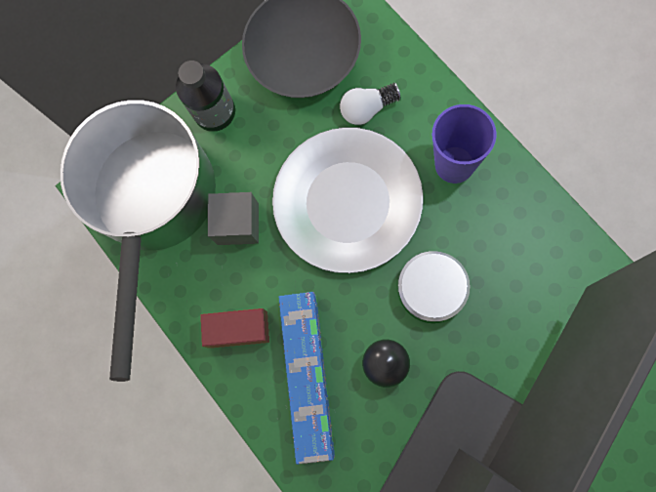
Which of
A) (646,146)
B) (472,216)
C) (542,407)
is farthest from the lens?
(646,146)

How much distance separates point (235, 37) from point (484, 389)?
111.6 centimetres

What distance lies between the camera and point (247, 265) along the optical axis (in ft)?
2.951

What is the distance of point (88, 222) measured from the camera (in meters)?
0.842

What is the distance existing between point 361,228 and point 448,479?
31.7cm

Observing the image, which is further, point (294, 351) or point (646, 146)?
point (646, 146)

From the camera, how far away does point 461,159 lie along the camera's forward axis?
2.957 feet

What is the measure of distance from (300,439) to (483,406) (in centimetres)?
22.0

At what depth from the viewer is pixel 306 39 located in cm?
95.3

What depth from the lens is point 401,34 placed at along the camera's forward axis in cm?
94.8

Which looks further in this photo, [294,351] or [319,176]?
[319,176]

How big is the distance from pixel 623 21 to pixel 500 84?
375 mm

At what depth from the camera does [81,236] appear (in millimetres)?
1900

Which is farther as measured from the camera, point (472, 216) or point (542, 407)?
point (472, 216)

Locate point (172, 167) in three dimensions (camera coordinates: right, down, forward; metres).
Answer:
(-0.207, -0.104, 0.931)

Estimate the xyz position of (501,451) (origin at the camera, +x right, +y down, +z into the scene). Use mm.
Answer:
(179, 213, 728)

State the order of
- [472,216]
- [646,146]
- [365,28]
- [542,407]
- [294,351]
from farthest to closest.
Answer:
1. [646,146]
2. [365,28]
3. [472,216]
4. [294,351]
5. [542,407]

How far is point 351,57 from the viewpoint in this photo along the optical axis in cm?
92.0

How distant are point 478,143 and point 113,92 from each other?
925mm

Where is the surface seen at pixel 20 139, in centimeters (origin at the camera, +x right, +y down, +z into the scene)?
(-86.8, -30.1, 197.4)

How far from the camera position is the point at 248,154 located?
93.0cm

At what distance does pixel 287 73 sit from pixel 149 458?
3.902 feet

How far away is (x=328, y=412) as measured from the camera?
0.835m
